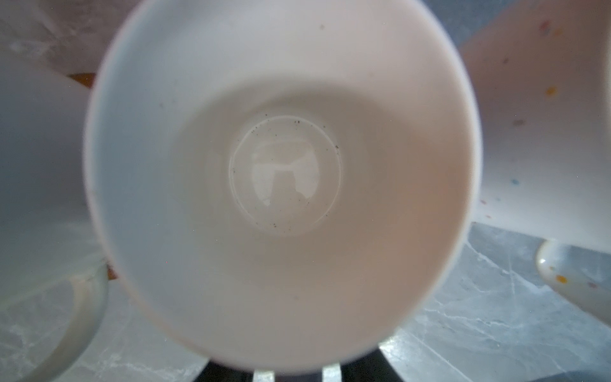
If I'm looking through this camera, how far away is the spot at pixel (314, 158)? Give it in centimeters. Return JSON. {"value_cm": 12.5}
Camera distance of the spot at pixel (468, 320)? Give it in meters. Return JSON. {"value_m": 0.151}
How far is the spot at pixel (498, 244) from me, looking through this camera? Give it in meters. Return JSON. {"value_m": 0.150}
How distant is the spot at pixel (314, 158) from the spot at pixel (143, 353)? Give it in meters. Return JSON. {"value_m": 0.158}
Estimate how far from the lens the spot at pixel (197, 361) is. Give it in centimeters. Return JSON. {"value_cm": 13.9}
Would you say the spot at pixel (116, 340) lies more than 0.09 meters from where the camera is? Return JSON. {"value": true}
